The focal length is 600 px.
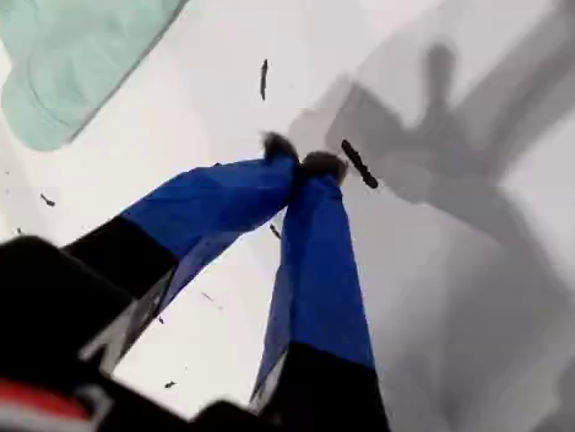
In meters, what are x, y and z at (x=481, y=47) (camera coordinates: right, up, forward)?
(0.051, 0.044, 0.159)

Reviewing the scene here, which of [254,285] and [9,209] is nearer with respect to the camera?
[254,285]

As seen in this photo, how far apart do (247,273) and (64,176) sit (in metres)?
0.111

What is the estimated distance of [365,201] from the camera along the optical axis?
0.188 meters

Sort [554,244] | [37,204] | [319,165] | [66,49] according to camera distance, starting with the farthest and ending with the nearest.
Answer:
[37,204], [66,49], [319,165], [554,244]

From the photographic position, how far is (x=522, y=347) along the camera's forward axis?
0.167 m

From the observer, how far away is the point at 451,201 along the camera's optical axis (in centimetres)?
17.2

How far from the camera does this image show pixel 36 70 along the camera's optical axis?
0.848 feet

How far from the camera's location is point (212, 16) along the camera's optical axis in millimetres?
211

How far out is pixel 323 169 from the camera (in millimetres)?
194

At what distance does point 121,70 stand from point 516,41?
0.153m

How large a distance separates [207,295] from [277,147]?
0.230 feet

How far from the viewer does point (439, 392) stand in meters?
0.185

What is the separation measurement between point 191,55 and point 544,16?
12.1 centimetres

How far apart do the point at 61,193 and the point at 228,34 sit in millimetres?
125

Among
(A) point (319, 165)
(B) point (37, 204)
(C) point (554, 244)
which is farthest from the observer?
(B) point (37, 204)

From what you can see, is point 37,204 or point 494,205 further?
point 37,204

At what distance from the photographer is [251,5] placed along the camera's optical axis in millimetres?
200

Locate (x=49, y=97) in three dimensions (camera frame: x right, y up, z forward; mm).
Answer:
(-102, 51, 262)

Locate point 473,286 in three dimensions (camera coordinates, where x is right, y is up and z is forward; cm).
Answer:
(5.4, -2.0, 17.2)

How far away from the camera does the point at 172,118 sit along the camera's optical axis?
231 millimetres

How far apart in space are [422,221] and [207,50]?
98 mm

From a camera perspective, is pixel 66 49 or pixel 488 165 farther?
pixel 66 49
